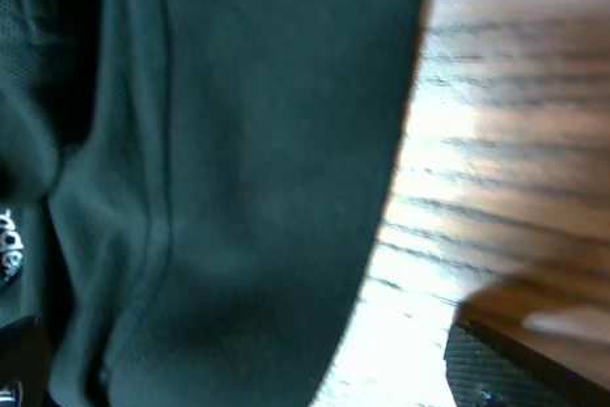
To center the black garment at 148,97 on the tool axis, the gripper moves 2.4 centimetres left and 4.8 centimetres up.
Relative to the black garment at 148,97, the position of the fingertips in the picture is lower.
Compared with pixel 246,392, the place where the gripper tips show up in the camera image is higher.
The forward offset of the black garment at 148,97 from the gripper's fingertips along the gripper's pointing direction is 3.0 centimetres.
